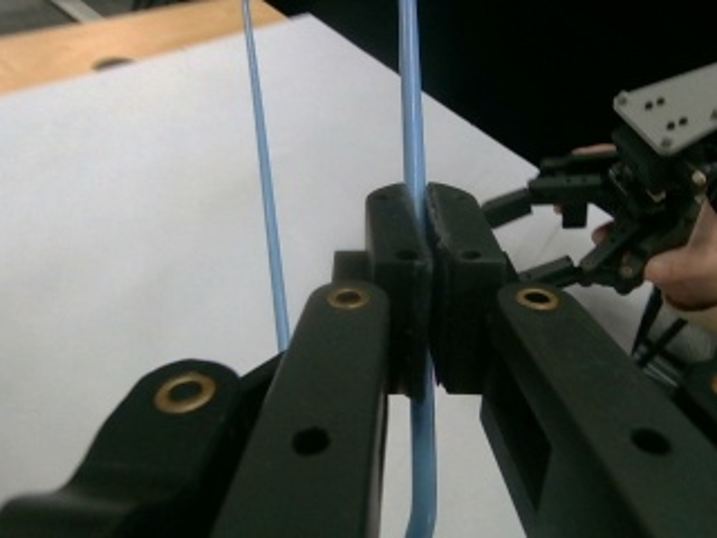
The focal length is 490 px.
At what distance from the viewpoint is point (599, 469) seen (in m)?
0.049

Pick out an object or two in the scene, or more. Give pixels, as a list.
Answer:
- blue hanger (411, 101)

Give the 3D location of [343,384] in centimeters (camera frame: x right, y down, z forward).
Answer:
(-0.2, 1.4, 6.1)

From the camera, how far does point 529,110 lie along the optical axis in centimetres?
100.9

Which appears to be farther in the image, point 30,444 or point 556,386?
point 30,444

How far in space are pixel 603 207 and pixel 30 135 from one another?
40.9 centimetres

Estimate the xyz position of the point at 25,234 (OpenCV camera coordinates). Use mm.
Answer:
(-204, -21, 307)

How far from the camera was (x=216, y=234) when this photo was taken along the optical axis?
1.146 ft

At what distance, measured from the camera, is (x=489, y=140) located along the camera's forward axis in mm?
539

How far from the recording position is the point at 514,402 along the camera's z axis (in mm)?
78

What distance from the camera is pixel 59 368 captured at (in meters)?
0.263

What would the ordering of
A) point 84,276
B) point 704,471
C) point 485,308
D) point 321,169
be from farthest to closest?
point 321,169 → point 84,276 → point 485,308 → point 704,471

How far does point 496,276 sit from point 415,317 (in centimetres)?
1.6

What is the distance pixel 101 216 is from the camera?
33.2 cm

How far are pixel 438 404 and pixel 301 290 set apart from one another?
0.393 feet

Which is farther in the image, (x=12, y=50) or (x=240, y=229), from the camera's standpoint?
(x=12, y=50)

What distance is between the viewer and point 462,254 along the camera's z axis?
87mm

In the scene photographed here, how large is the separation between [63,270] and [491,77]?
0.924m
